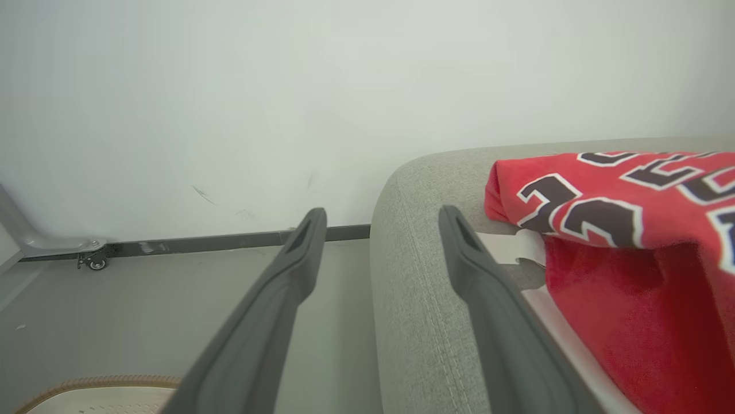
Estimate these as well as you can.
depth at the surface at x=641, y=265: 136 millimetres
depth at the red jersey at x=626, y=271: 144 millimetres
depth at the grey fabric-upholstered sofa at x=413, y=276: 279 millimetres
